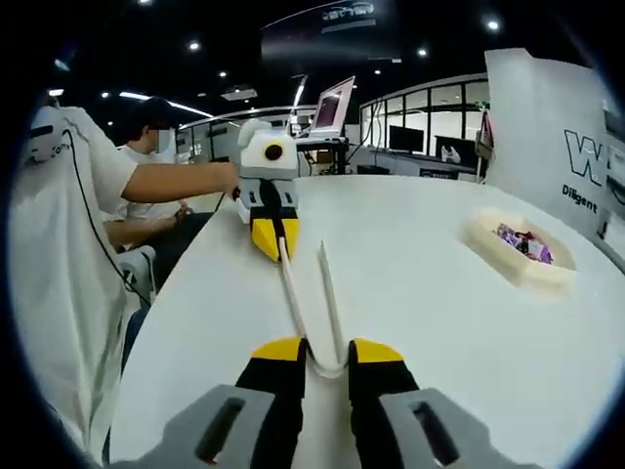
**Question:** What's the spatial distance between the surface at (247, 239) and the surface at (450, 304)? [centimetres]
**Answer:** 24.3 cm.

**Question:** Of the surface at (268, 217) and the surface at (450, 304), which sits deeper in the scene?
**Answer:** The surface at (268, 217).

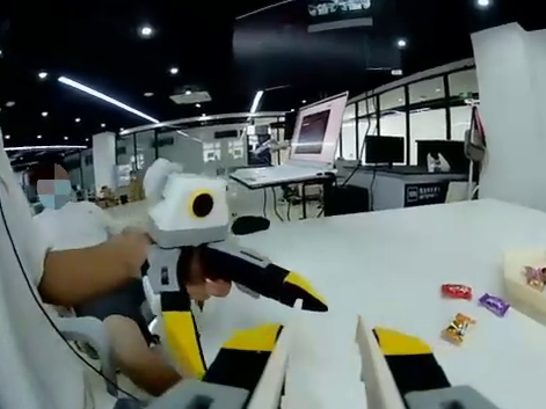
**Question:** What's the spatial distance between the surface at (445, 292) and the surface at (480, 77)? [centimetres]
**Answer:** 278.0 cm.

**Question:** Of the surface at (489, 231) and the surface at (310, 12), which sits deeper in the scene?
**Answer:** The surface at (310, 12).

